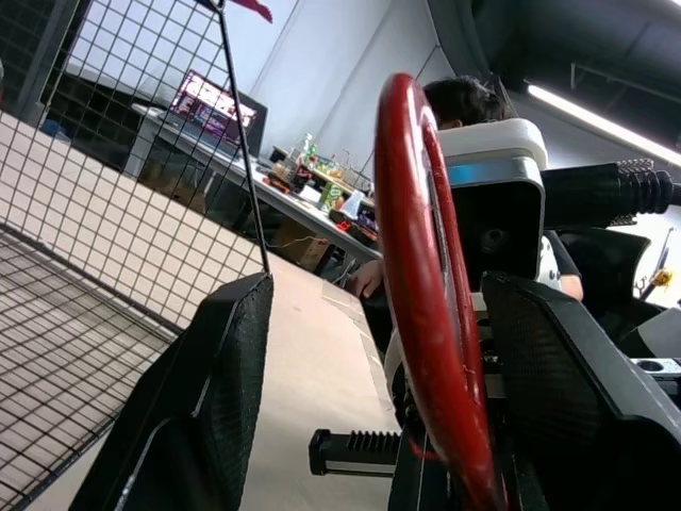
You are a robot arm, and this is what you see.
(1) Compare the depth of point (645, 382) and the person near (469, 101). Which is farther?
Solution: the person near (469, 101)
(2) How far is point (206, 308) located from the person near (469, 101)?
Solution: 99.8 centimetres
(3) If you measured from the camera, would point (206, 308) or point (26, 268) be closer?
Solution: point (206, 308)
